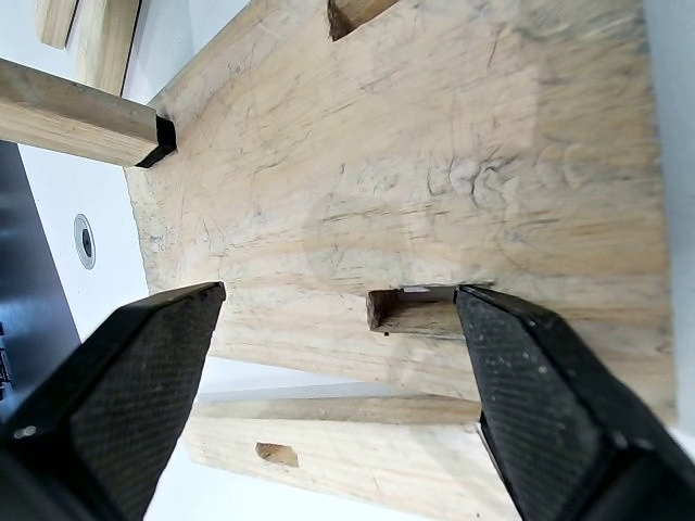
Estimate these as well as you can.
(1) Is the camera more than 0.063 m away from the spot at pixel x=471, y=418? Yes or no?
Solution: Yes
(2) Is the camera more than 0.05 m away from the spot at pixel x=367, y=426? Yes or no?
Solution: Yes
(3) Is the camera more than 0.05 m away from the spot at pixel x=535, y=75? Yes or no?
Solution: Yes
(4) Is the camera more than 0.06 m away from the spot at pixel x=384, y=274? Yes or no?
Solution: Yes
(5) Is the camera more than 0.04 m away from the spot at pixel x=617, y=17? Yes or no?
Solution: Yes
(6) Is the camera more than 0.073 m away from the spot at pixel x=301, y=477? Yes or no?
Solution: Yes
